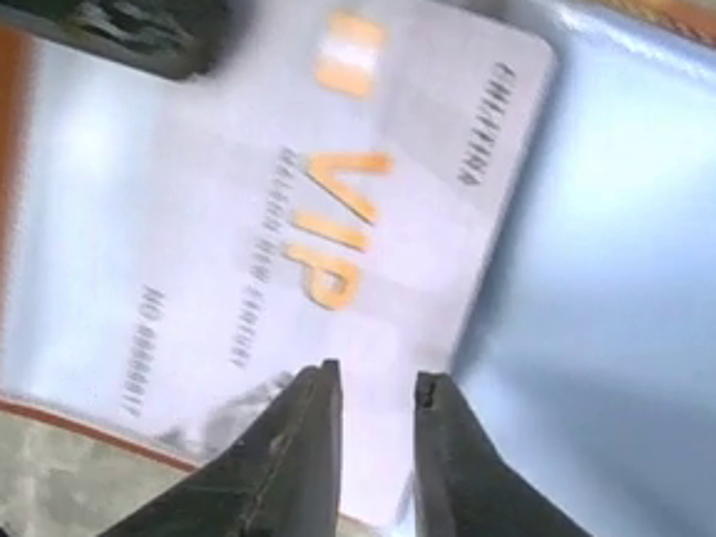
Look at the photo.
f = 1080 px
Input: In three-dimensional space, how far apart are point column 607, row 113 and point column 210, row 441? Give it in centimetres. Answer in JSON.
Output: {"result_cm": 8.7}
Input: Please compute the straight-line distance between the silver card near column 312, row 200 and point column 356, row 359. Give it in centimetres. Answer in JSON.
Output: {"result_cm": 2.7}
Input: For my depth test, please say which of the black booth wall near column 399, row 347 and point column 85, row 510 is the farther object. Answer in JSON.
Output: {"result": null}
